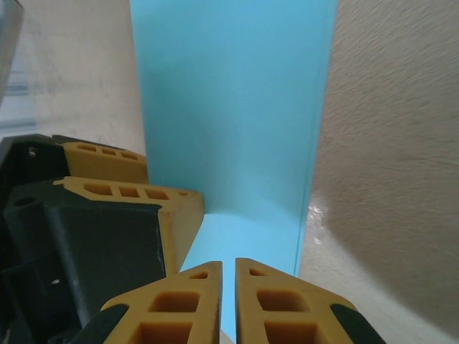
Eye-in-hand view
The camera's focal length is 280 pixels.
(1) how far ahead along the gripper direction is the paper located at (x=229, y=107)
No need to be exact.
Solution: Roughly 5 cm ahead of the tips.
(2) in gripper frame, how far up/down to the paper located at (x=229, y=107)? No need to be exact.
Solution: It's 4 cm up in the gripper's frame.
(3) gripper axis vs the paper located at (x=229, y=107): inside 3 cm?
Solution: No.
